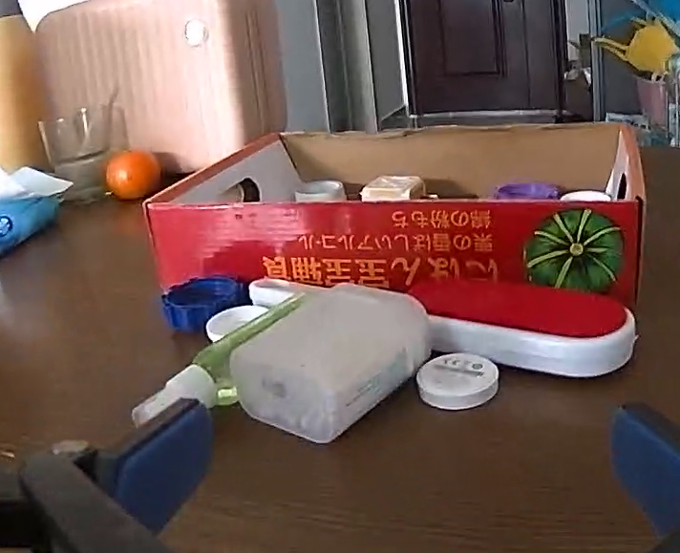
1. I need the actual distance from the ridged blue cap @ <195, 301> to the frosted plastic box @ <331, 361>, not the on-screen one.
17.3 centimetres
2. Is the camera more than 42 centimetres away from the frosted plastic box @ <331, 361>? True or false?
false
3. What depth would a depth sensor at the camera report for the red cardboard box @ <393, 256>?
43.0 centimetres
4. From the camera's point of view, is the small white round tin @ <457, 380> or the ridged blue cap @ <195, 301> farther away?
the ridged blue cap
